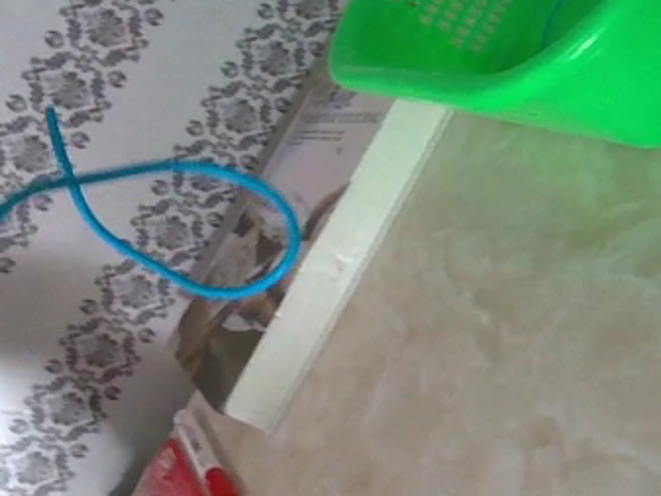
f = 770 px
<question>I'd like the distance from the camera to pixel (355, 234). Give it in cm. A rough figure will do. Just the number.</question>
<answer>50</answer>
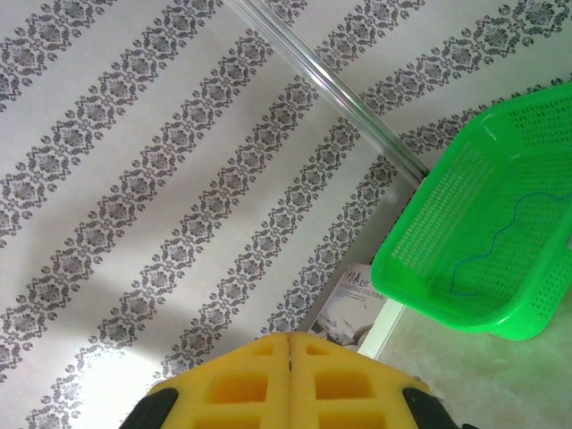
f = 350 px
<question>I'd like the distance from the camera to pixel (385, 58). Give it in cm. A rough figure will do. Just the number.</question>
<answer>65</answer>
